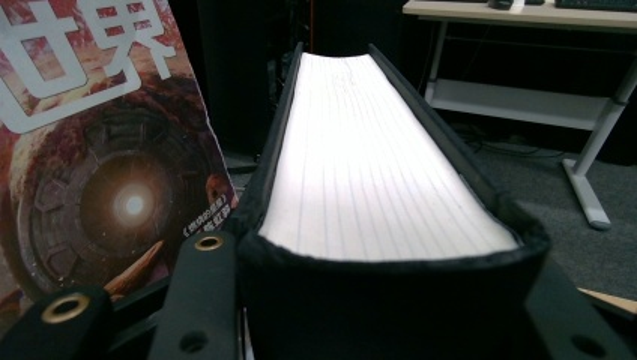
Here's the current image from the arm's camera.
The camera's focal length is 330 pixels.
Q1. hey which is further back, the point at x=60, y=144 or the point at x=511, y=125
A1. the point at x=511, y=125

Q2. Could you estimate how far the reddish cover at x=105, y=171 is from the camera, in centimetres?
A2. approximately 14.6 cm

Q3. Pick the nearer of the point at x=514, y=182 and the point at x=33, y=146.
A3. the point at x=33, y=146

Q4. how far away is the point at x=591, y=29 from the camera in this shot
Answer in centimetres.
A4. approximately 99.3 cm

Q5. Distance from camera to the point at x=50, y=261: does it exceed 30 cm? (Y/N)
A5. N

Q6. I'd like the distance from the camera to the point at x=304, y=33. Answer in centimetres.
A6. approximately 178.0 cm

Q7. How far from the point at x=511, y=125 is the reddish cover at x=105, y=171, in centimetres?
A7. approximately 221.3 cm

